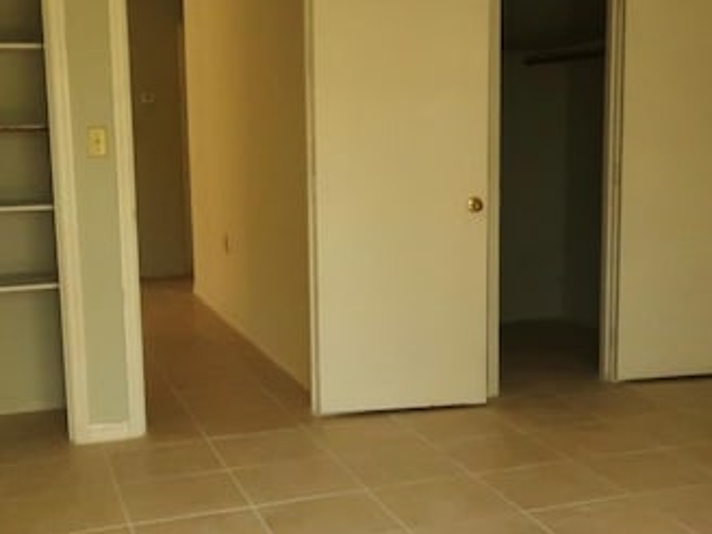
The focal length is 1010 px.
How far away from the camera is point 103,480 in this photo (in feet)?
12.1

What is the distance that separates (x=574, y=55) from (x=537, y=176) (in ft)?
2.75

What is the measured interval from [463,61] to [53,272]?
2.04m

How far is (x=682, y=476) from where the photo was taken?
3.59 m

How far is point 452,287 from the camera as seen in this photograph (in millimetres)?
4461

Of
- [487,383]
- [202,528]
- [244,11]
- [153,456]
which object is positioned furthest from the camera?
[244,11]

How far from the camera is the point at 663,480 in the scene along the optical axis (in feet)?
11.6

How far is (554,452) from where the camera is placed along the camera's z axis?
388 centimetres

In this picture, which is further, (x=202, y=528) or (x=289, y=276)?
(x=289, y=276)

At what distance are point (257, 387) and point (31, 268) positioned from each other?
3.89ft

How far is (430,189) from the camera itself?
14.4 ft

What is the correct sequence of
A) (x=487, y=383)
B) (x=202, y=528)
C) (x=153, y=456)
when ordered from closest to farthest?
(x=202, y=528)
(x=153, y=456)
(x=487, y=383)

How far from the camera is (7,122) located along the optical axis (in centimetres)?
446

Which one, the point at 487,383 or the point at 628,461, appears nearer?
the point at 628,461

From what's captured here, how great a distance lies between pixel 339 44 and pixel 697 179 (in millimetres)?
1851

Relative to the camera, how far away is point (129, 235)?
4125mm

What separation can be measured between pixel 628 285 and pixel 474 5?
1.51 metres

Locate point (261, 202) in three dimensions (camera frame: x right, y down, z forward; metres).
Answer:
(-0.51, -0.35, 5.52)

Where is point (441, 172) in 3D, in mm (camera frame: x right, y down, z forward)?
(374, -409, 4387)

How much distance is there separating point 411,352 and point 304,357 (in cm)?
67

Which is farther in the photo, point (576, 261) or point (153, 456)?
point (576, 261)

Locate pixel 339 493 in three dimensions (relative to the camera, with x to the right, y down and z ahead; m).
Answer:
(-0.06, 0.79, 3.50)

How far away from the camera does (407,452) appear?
393cm
